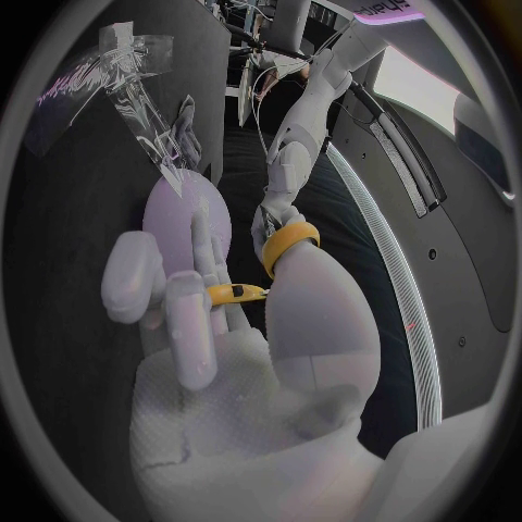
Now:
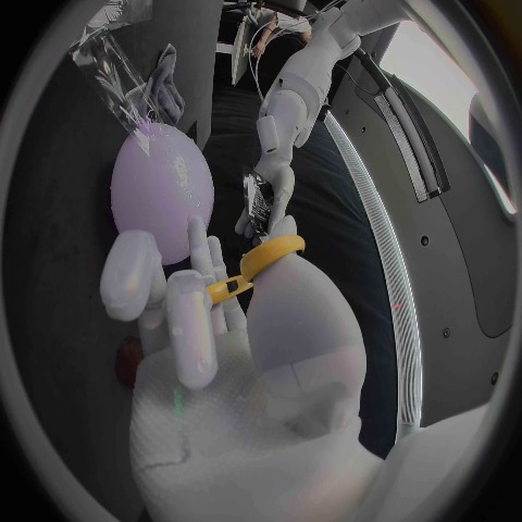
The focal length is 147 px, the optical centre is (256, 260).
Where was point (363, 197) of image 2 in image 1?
[369, 221]
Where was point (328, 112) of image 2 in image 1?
[330, 143]
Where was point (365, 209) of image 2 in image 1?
[372, 233]
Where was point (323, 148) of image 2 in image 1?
[327, 179]
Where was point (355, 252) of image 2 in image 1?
[364, 278]
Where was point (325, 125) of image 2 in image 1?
[327, 156]
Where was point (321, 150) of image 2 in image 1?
[325, 181]
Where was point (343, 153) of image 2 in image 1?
[346, 182]
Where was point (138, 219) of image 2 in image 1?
[169, 249]
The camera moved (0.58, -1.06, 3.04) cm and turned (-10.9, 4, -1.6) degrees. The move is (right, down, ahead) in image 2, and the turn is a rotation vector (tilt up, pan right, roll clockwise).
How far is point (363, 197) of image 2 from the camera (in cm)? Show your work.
In image 1: (369, 221)
Lens distortion: too large to triangulate
Depth by eye ≈ 140.2 cm
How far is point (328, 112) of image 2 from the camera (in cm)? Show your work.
In image 1: (330, 143)
Lens distortion: too large to triangulate
Depth by eye ≈ 195.7 cm
